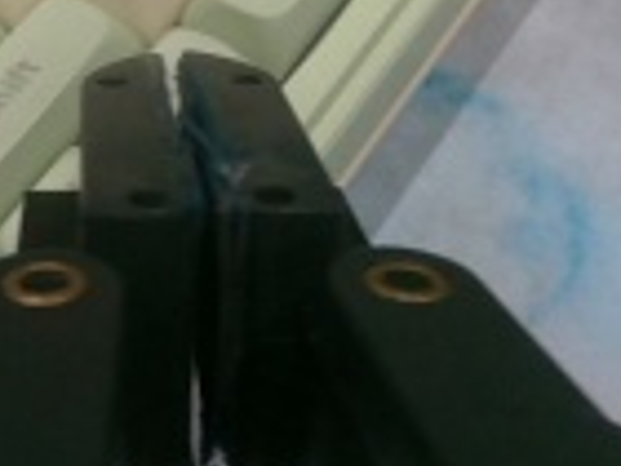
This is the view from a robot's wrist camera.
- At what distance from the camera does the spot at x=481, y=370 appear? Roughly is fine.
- The camera is 3 inches from the spot at x=481, y=370.
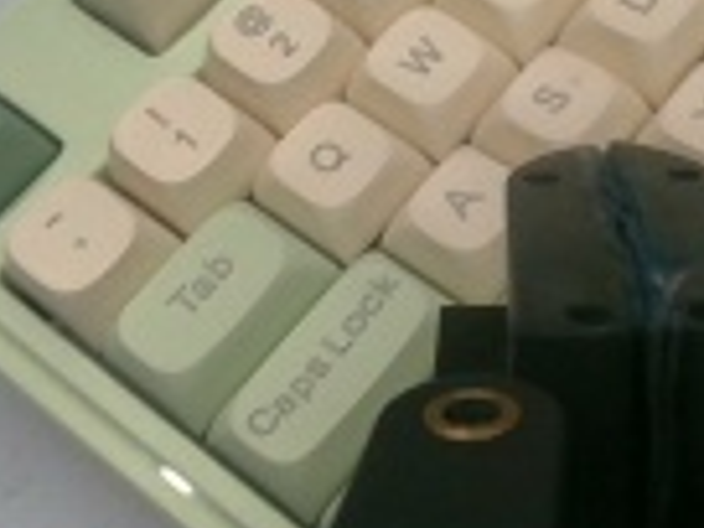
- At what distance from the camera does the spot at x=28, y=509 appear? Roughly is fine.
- The camera is 7 inches from the spot at x=28, y=509.
